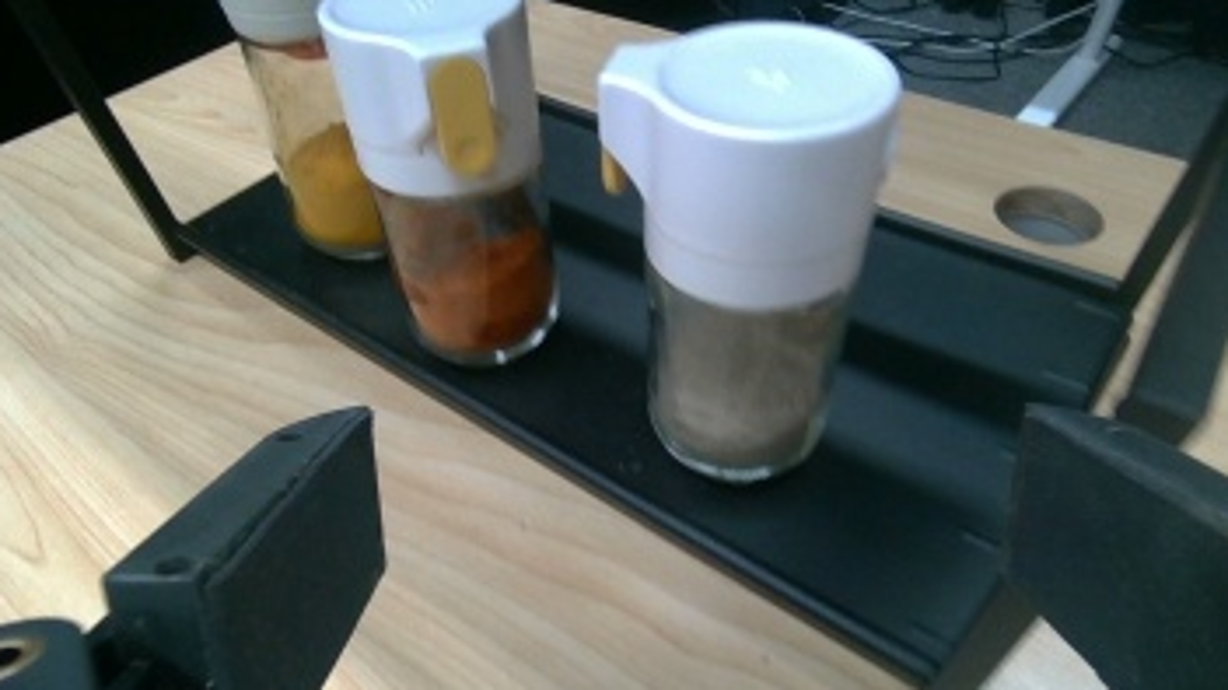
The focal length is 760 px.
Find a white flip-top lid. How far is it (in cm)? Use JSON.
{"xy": [746, 106], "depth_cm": 16.9}
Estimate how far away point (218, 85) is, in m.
0.510
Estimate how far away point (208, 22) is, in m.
0.893
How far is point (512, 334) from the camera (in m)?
0.284
